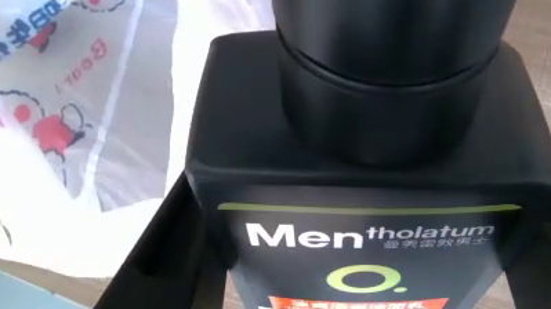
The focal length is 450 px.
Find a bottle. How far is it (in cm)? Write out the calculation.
Pixel: (376, 175)
Opposite edges: (192, 127), (547, 127)
Size in the image = 547 - 192 = 355 px
Actual size ≈ 6.6 cm
Depth = focal length * actual size / size in the image = 450 * 6.6 / 355 = 8.4 cm
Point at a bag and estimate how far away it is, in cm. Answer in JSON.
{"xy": [90, 7], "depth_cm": 41.9}
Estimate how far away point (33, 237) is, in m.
0.31
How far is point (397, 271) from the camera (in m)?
0.10
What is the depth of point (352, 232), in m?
0.09
